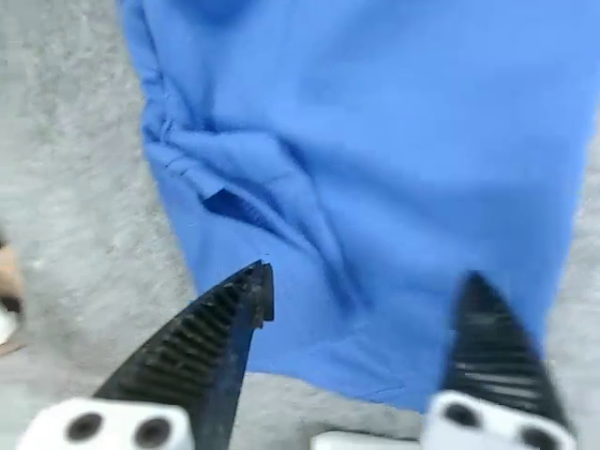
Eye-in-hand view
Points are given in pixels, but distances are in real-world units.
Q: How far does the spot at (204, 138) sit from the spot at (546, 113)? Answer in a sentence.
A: The segment joining the spot at (546, 113) and the spot at (204, 138) has a length of 0.119 m.
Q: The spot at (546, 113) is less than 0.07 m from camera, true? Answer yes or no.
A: no
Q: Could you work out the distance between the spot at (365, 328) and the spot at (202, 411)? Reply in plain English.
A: Straight-line distance, the spot at (365, 328) to the spot at (202, 411): 0.129 m.
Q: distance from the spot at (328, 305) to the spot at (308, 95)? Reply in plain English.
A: Straight-line distance, the spot at (328, 305) to the spot at (308, 95): 0.091 m.
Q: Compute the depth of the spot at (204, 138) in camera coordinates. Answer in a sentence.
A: The distance from the camera to the spot at (204, 138) comes out to 0.164 m.
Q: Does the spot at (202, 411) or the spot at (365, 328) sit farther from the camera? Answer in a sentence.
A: Between the spot at (202, 411) and the spot at (365, 328), the greater distance from the camera belongs to the spot at (365, 328).
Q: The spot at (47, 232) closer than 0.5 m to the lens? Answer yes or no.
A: yes
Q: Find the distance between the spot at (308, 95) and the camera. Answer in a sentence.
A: Relative to the camera, the spot at (308, 95) sits at a depth of 0.151 m.
